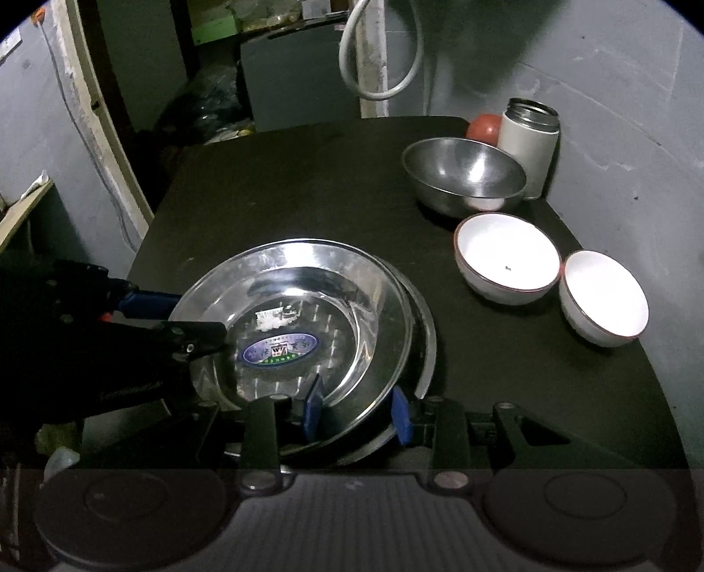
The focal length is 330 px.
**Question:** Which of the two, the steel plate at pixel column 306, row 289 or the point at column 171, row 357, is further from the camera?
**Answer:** The steel plate at pixel column 306, row 289.

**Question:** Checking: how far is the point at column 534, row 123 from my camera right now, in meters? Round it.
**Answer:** Roughly 0.27 m.

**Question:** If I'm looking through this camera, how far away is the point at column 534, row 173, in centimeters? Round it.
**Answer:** Roughly 31 cm.

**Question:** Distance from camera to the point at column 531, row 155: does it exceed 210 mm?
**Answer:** Yes.

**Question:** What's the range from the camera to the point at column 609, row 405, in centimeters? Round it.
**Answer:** Roughly 17 cm.

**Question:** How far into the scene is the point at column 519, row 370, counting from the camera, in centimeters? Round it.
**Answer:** Roughly 20 cm.

